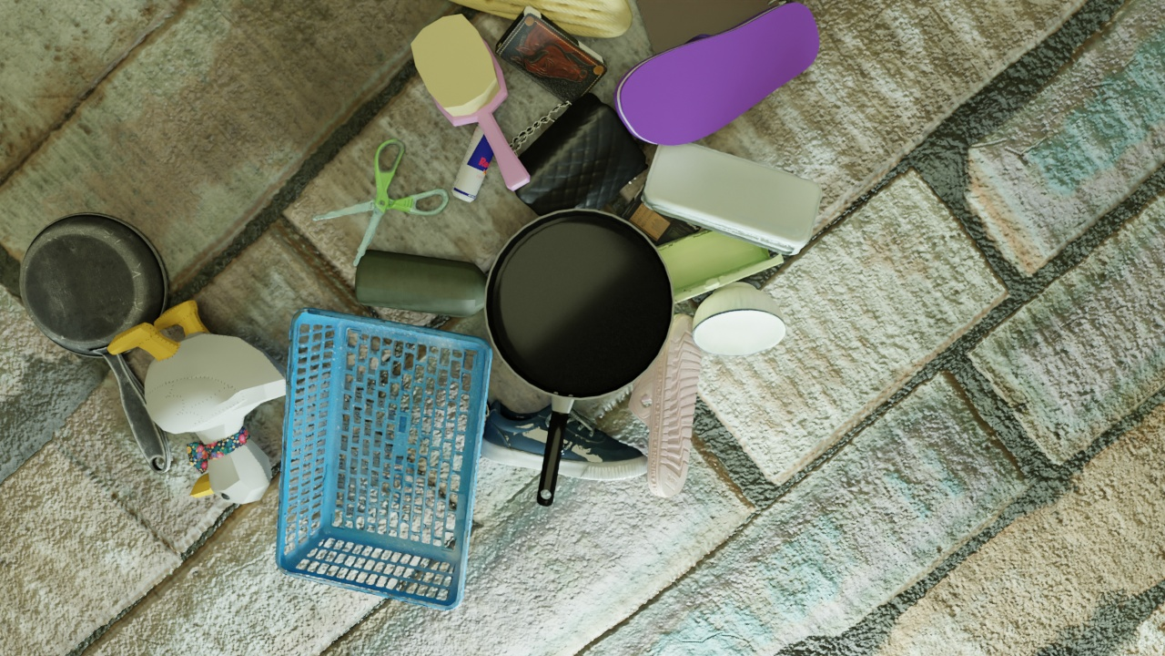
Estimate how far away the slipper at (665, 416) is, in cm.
109.3
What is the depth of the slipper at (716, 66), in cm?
100.2
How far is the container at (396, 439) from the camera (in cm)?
108.2
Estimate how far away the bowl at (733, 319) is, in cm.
107.7
